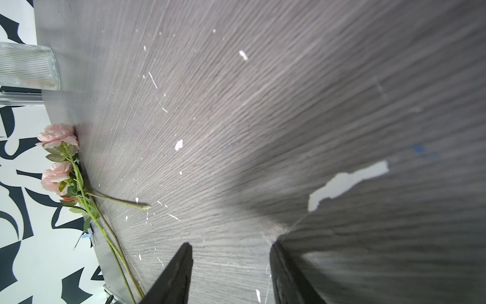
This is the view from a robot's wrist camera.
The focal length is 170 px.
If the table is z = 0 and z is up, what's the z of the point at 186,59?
Roughly 0.0 cm.
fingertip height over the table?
Roughly 1.7 cm.
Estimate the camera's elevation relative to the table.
Roughly 7.6 cm.
